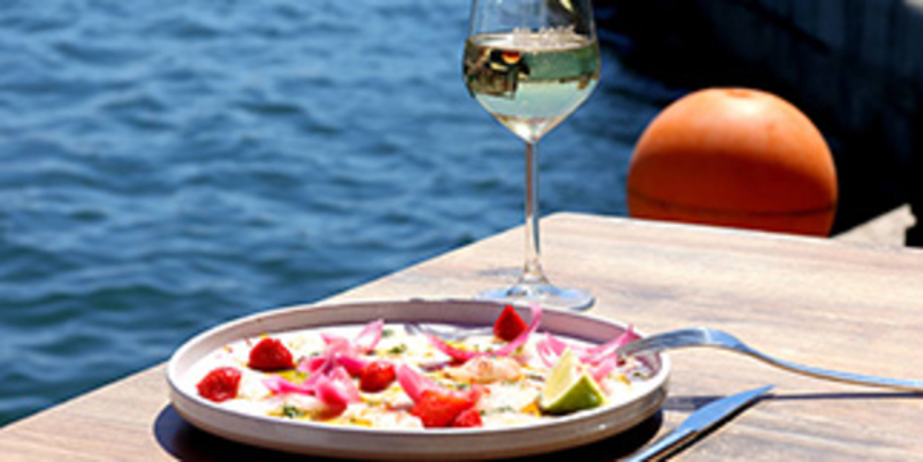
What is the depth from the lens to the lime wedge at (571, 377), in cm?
125.4
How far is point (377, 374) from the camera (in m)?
1.299
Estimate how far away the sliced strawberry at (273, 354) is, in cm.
133.3
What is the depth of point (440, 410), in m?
1.230
